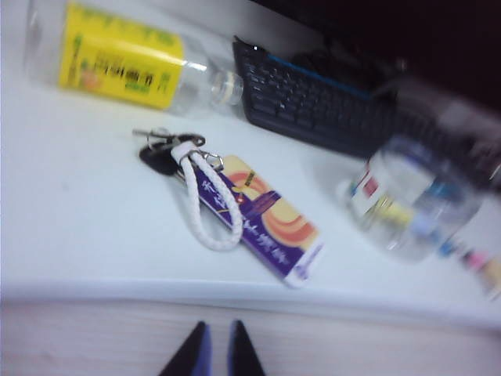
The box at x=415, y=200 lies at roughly 0.300m from the camera.
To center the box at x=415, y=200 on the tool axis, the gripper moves 0.140m right and 0.074m down.
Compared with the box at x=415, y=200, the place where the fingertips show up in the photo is lower.
